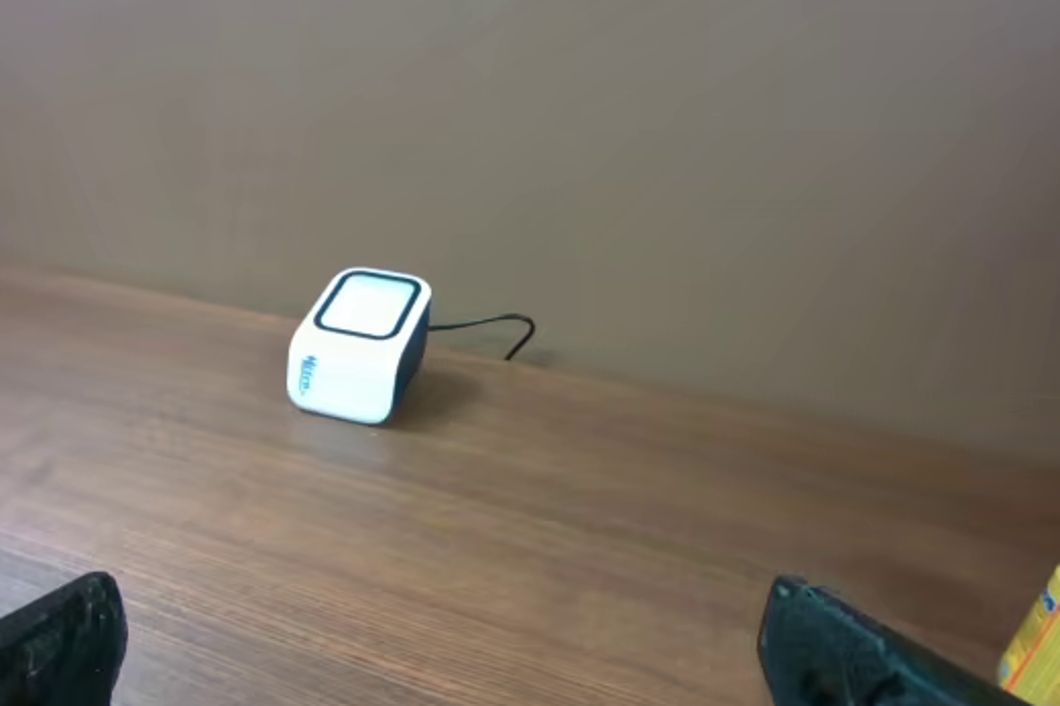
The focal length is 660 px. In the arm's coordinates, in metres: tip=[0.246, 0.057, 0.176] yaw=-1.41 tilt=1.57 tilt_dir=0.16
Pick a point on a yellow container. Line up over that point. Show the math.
Yellow container: at (1048, 672)
Where the gripper would land: below the picture
Error right in the picture ≈ 0.293 m
Error up in the picture ≈ 0.148 m
Picture right, in the arm's axes = (cos(yaw), sin(yaw)) = (cos(-1.41), sin(-1.41)) = (0.160, -0.987)
Picture up, in the arm's axes = (-sin(yaw), cos(yaw)) = (0.987, 0.160)
Move = error right * picture right + error up * picture up = 0.293 * (0.160, -0.987) + 0.148 * (0.987, 0.160) = (0.193, -0.266) m
Target = tip + move = (0.246, 0.057) + (0.193, -0.266) = (0.439, -0.209) m
Length of the move = sqrt(0.193^2 + (-0.266)^2) = 0.329 m
Lined up already (within 0.02 m)? 0.329 >= 0.02, so no
